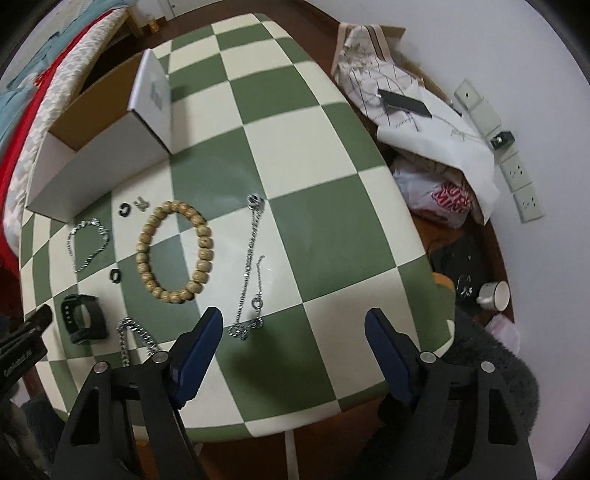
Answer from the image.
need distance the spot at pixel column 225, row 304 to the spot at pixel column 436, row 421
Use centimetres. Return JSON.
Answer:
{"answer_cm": 14.4}
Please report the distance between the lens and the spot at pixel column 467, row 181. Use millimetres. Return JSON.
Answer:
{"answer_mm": 374}
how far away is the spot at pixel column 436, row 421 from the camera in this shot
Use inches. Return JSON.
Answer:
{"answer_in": 1.6}
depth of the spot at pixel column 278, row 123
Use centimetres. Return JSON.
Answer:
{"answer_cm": 17.6}
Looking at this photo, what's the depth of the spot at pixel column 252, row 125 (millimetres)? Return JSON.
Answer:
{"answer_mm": 176}
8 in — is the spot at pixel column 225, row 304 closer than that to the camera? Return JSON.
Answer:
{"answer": true}
